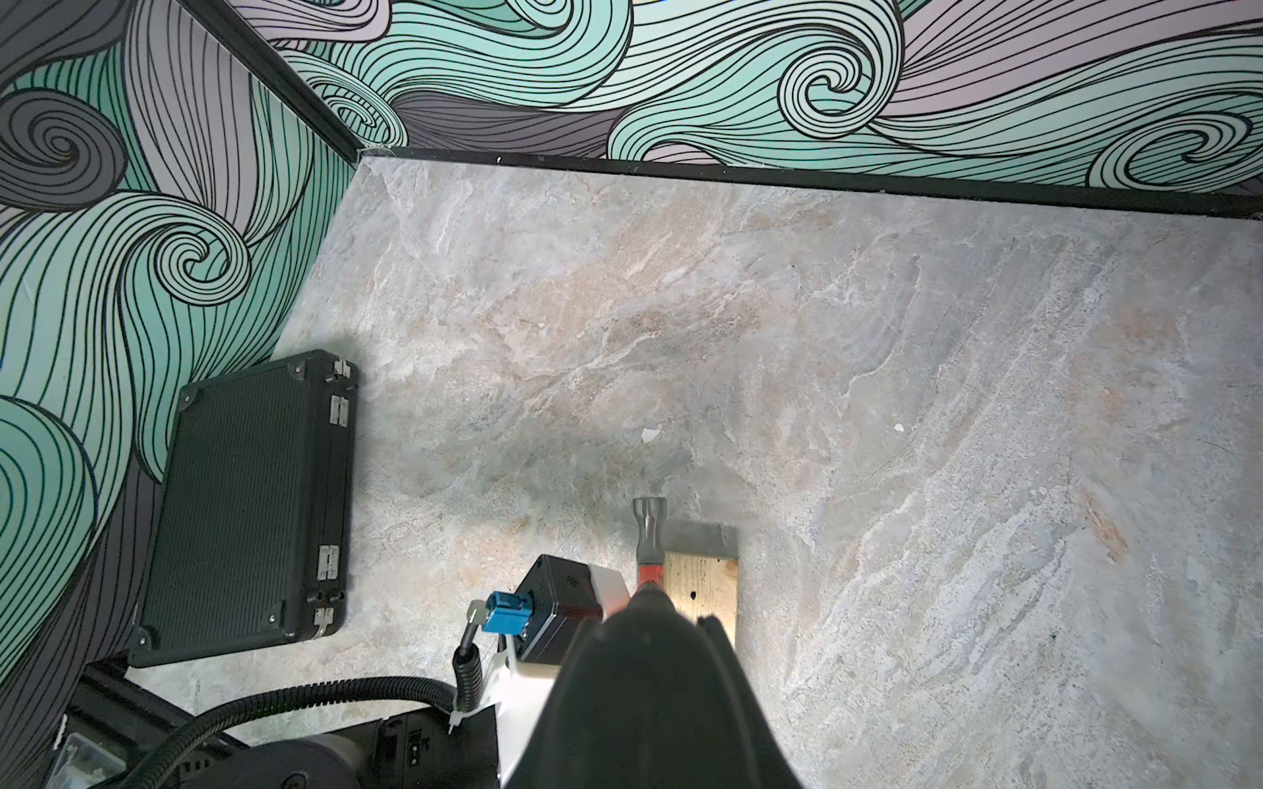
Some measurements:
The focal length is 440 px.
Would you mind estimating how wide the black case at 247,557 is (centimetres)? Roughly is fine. 22 centimetres.
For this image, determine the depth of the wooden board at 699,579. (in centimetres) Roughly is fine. 39 centimetres.
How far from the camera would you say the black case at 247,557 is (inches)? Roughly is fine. 18 inches.
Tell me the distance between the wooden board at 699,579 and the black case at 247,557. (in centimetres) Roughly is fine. 47 centimetres.
